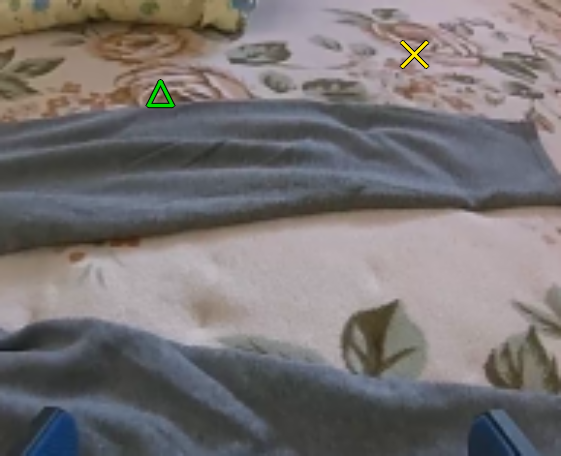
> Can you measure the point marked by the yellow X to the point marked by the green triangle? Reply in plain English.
Estimated: 315 mm.
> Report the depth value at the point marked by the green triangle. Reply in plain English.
The camera is 472 mm from the point marked by the green triangle.
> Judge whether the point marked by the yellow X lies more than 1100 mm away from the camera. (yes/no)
No.
